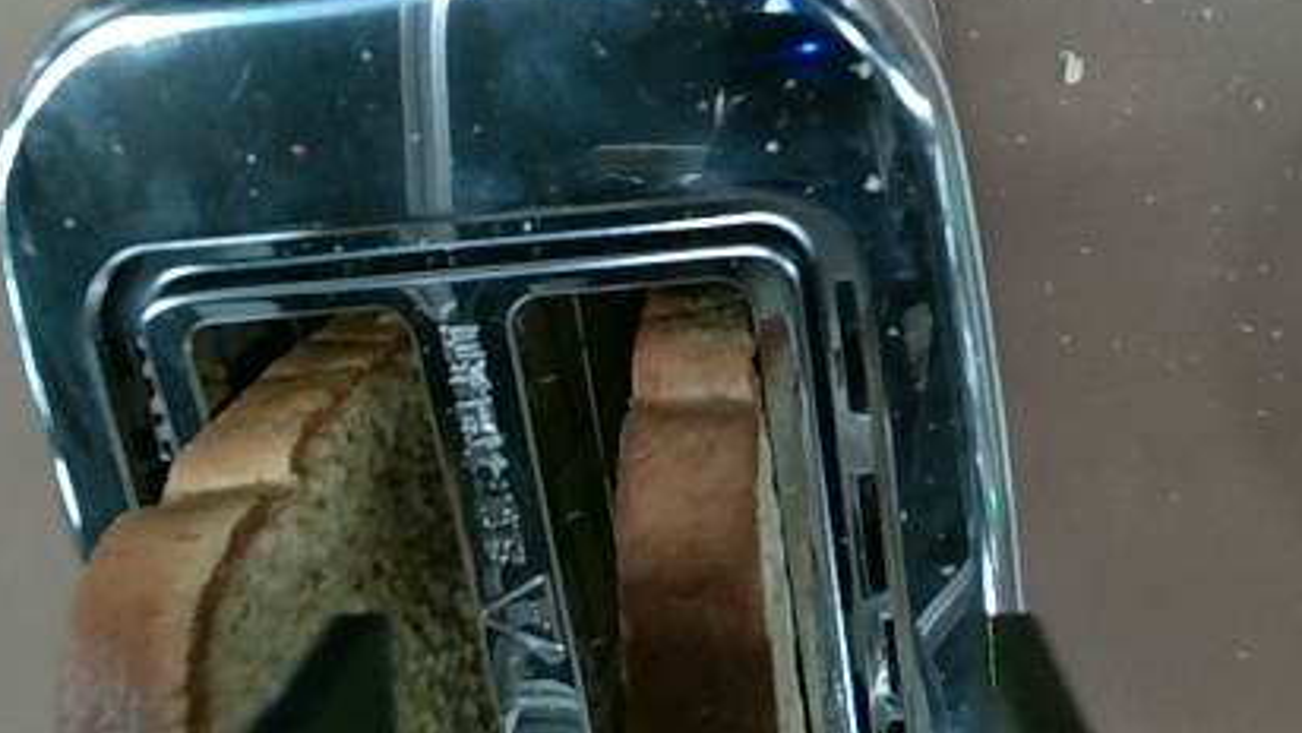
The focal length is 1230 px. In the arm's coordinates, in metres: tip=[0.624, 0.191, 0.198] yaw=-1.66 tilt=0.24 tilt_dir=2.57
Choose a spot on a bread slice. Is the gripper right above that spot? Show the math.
Bread slice: at (304, 510)
Going straight down, the gripper lands at: (685, 656)
Gap right in the picture: about -0.059 m
Gap up in the picture: about 0.011 m
Picture right, in the arm's axes = (cos(yaw), sin(yaw)) = (cos(-1.66), sin(-1.66)) = (-0.089, -0.996)
Picture up, in the arm's axes = (-sin(yaw), cos(yaw)) = (0.996, -0.089)
Move = gap right * picture right + gap up * picture up = -0.059 * (-0.089, -0.996) + 0.011 * (0.996, -0.089) = (0.016, 0.058) m
Goal = tip + move = (0.624, 0.191) + (0.016, 0.058) = (0.640, 0.249) m
Distance to move = sqrt(0.016^2 + 0.058^2) = 0.060 m
Lined up (within 0.02 m)? 0.060 >= 0.02, so no
